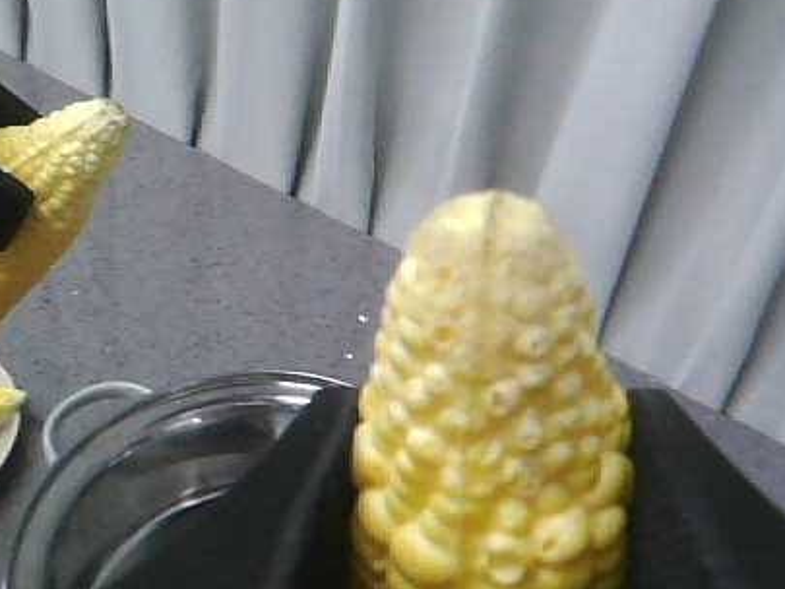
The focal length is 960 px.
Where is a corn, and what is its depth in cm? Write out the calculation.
Pixel: (493, 429)
Endpoints: (353, 453), (623, 453)
Apparent size = 623 − 353 = 270 px
Physical size ≈ 3.0 cm
Distance = focal length × physical size / apparent size = 960 × 3.0 / 270 = 10.7 cm
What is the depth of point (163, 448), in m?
0.566
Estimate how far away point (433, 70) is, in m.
0.827
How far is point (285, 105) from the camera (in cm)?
89.9
